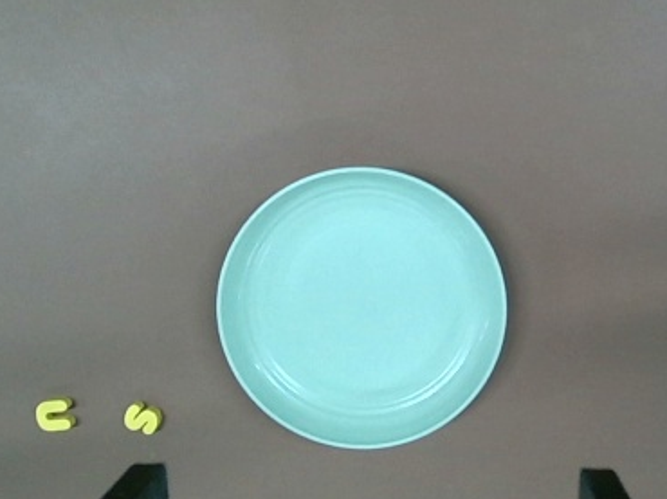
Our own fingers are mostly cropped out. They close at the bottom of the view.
Query: So if I just push forward from here, do I pass within 0.02 meters of the green plate near (363, 307)? Return a boolean.
Result: False
Query: Does the TCP fall short of the green plate near (363, 307) after 0.2 meters along its heading? Return a boolean.
Result: True
